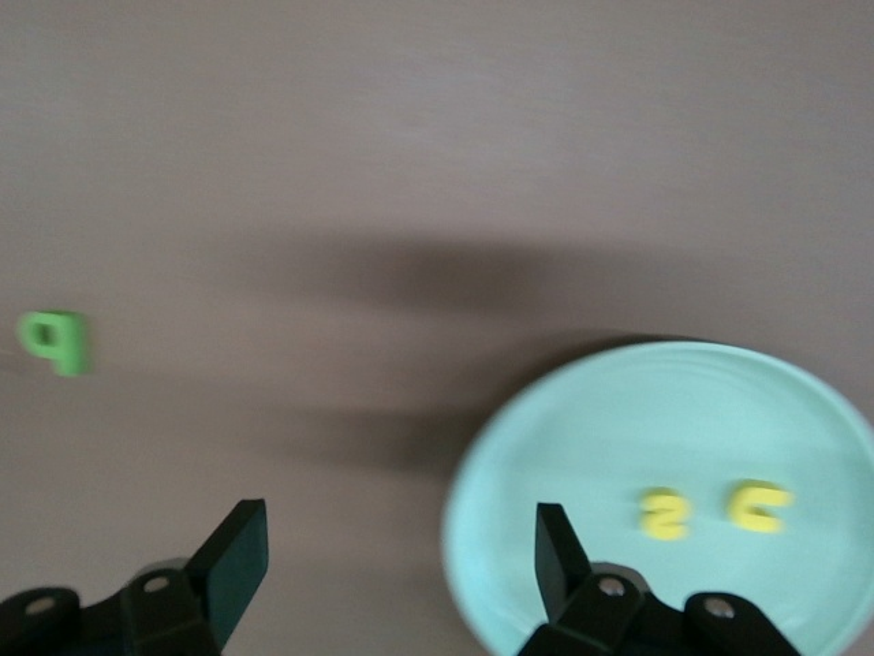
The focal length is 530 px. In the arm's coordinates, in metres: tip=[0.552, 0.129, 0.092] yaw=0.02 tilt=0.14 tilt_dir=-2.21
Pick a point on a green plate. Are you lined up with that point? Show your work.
Green plate: pixel (642, 439)
Going straight down, the gripper lands at: (433, 407)
Offset right in the image: about 0.100 m
Offset up in the image: about -0.013 m
Image right, in the arm's axes = (cos(yaw), sin(yaw)) = (cos(0.02), sin(0.02)) = (1.000, 0.020)
Image up, in the arm's axes = (-sin(yaw), cos(yaw)) = (-0.020, 1.000)
Move = offset right * image right + offset up * image up = 0.100 * (1.000, 0.020) + (-0.013) * (-0.020, 1.000) = (0.100, -0.011) m
New position = tip + move = (0.552, 0.129) + (0.100, -0.011) = (0.652, 0.118) m
Length of the move = sqrt(0.100^2 + (-0.011)^2) = 0.101 m
Lined up (within 0.02 m)? 0.101 >= 0.02, so no
